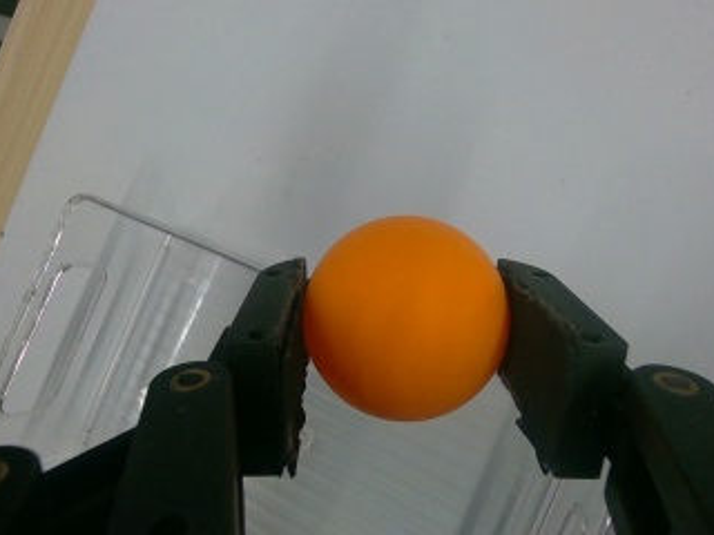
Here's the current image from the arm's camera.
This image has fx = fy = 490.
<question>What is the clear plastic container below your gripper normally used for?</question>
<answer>Holding or storing things</answer>
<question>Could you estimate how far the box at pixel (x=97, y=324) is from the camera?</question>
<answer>approximately 310 millimeters</answer>
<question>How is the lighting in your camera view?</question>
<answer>Soft and slightly dim, with faint shadows</answer>
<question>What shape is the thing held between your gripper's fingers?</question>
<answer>It is round, like a sphere.</answer>
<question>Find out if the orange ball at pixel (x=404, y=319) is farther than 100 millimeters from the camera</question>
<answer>no</answer>
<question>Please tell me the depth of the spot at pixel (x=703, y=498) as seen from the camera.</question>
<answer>approximately 45 millimeters</answer>
